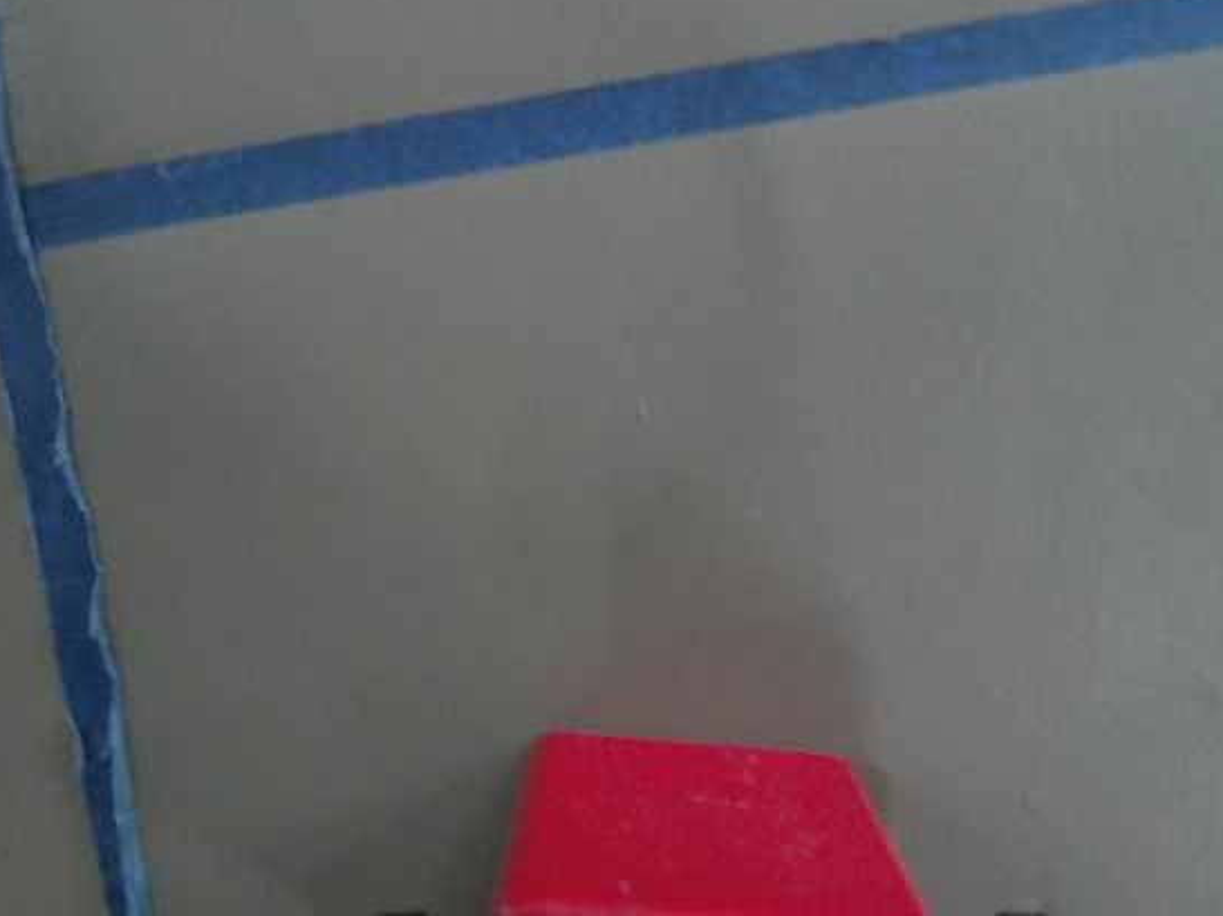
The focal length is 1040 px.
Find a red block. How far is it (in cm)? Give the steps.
Location: (632, 827)
Edges: (516, 824), (876, 824)
Size in the image = 876 - 516 = 360 px
Physical size ≈ 4.9 cm
Depth = focal length * physical size / size in the image = 1040 * 4.9 / 360 = 14.2 cm
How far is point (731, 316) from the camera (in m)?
0.162
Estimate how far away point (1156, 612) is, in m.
0.165
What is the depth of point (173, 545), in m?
0.163
